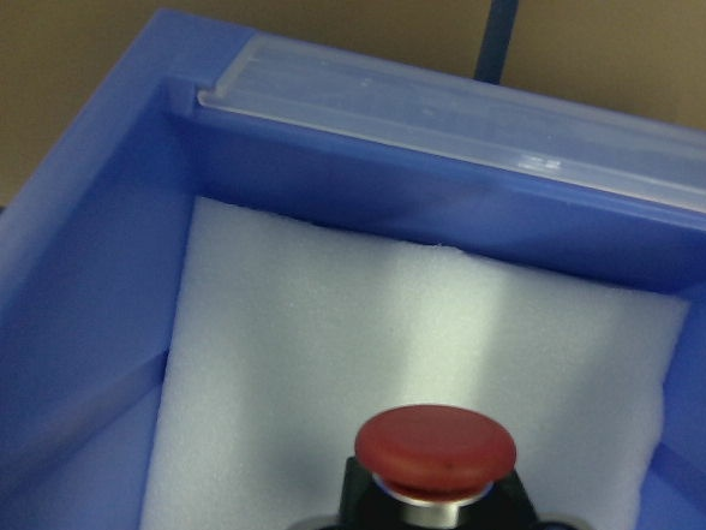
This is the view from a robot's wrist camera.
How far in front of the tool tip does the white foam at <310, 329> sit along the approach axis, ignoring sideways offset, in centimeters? 3.3 centimeters
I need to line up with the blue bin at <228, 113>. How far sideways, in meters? 0.053 meters to the left
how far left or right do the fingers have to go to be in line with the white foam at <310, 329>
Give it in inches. 1.5 inches to the left
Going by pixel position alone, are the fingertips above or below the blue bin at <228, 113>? below
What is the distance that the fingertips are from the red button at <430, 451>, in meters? 0.035 meters
